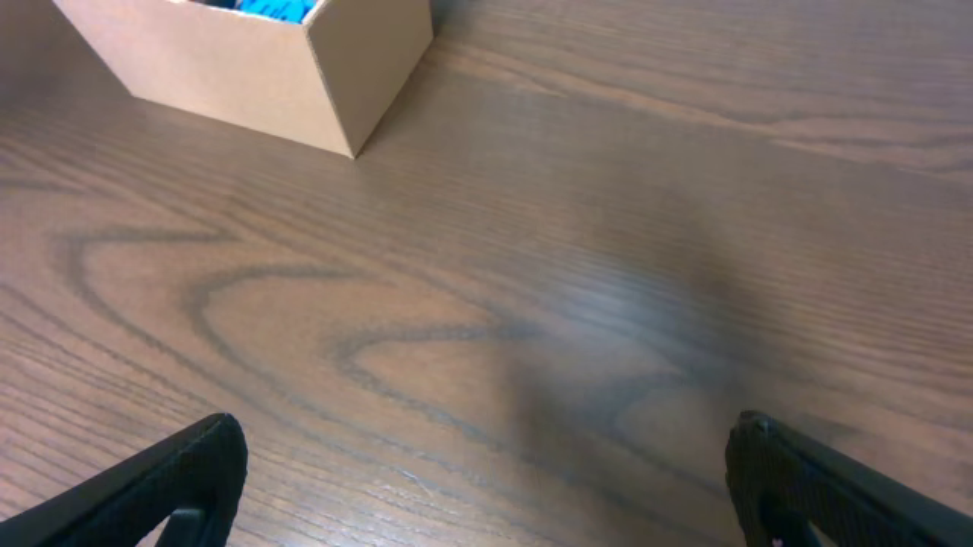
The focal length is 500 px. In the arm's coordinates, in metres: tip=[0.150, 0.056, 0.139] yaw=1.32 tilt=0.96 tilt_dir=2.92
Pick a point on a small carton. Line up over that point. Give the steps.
Small carton: at (301, 81)
Going straight down, the gripper lands at: (495, 514)
Gap right in the image ≈ -0.108 m
Gap up in the image ≈ 0.218 m
Image right, in the arm's axes = (cos(yaw), sin(yaw)) = (cos(1.32), sin(1.32)) = (0.248, 0.969)
Image up, in the arm's axes = (-sin(yaw), cos(yaw)) = (-0.969, 0.248)
Move = gap right * image right + gap up * image up = -0.108 * (0.248, 0.969) + 0.218 * (-0.969, 0.248) = (-0.238, -0.051) m
Goal = tip + move = (0.150, 0.056) + (-0.238, -0.051) = (-0.088, 0.005) m
Length of the move = sqrt((-0.238)^2 + (-0.051)^2) = 0.243 m
Lined up before the move (within 0.02 m)? 0.243 >= 0.02, so no
